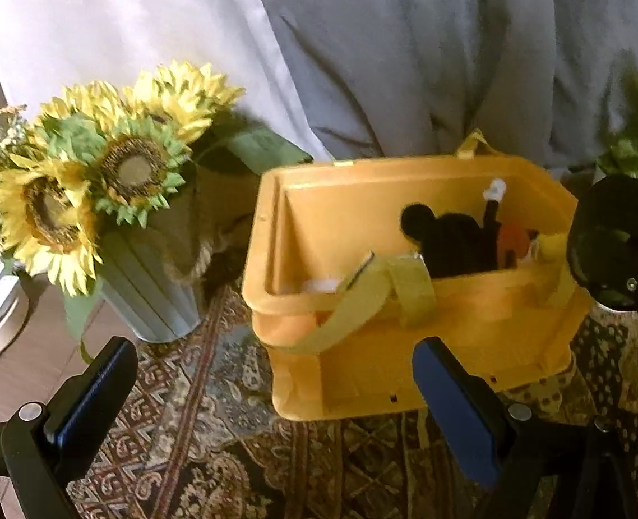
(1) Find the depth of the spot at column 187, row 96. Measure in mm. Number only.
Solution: 243
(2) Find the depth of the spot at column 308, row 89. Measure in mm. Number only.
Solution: 406
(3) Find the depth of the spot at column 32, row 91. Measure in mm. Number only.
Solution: 273
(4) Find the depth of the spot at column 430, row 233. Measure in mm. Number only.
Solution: 317
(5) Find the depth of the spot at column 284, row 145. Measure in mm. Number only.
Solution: 349
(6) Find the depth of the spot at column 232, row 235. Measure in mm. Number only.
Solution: 474
